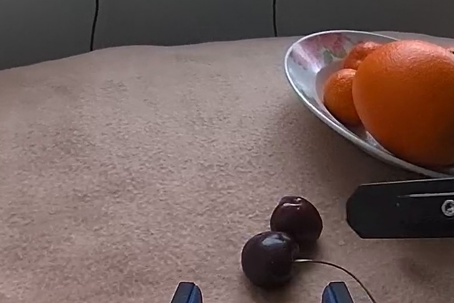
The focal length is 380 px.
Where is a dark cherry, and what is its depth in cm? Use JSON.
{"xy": [295, 217], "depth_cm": 17.0}
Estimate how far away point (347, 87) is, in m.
0.225
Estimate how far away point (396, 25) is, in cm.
57.5
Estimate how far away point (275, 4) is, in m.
0.461
